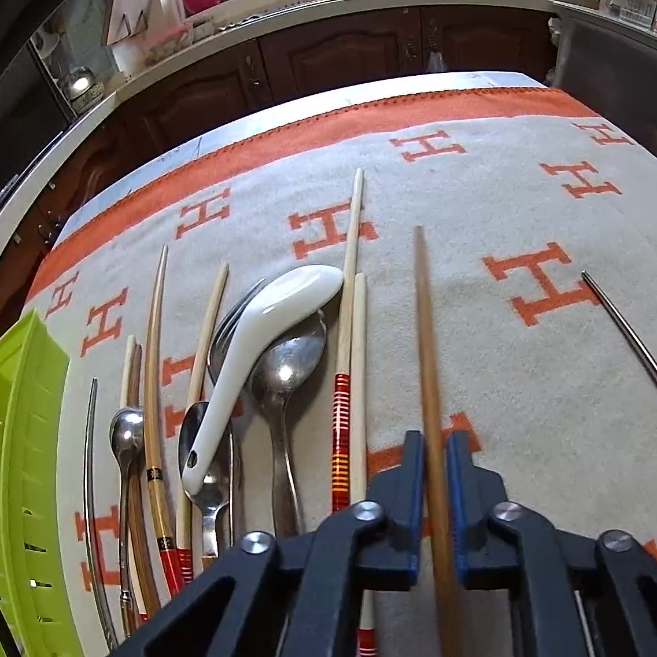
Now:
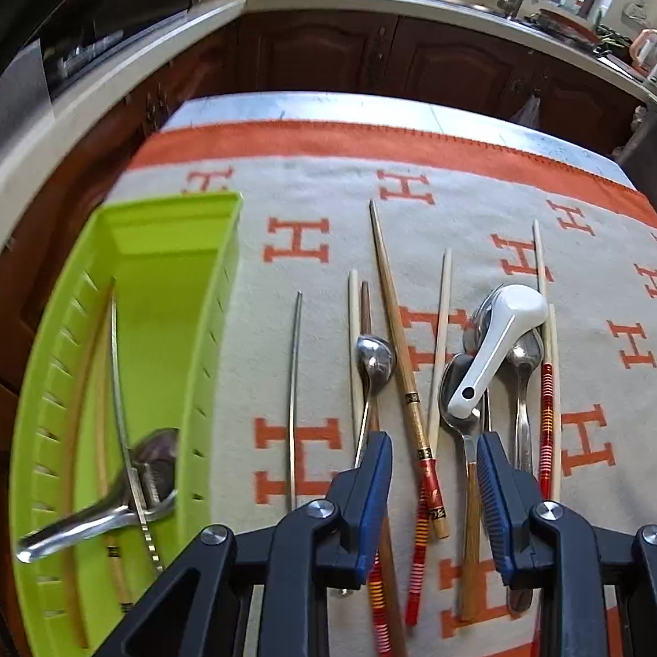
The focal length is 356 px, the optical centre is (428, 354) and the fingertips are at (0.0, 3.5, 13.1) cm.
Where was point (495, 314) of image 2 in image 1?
[236, 332]
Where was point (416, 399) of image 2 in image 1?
[158, 476]
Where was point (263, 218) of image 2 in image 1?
[86, 311]
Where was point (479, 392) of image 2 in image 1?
[204, 455]
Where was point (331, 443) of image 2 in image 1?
[115, 532]
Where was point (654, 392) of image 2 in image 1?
[599, 353]
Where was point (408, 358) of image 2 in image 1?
[159, 424]
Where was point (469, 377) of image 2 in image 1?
[198, 436]
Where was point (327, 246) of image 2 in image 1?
[121, 318]
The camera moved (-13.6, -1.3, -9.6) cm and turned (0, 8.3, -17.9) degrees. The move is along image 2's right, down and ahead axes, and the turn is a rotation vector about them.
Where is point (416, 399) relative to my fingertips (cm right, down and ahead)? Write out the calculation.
Same point in image 1: (158, 476)
Lens distortion: too large to triangulate
Depth ~ 19.1 cm
Right of the camera = (x - centre x) * depth / focal length = (416 - 428) * 19.1 / 356 = -0.6 cm
Down from the camera = (y - centre y) * depth / focal length = (399 - 354) * 19.1 / 356 = 2.4 cm
From the fingertips = (right, down, depth) - fingertips = (-0.6, 2.4, 19.1) - (0.0, 3.5, 13.1) = (-0.6, -1.1, 6.0) cm
Is that point where the fingertips would close? no
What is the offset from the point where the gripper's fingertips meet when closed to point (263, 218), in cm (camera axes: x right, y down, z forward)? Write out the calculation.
Same point in image 1: (86, 311)
Lens distortion: too large to triangulate
Depth ~ 23.1 cm
Right of the camera ~ -12.3 cm
Down from the camera ~ -10.1 cm
From the fingertips = (right, down, depth) - fingertips = (-12.3, -10.1, 23.1) - (0.0, 3.5, 13.1) = (-12.3, -13.6, 10.0) cm
Is that point where the fingertips would close? no
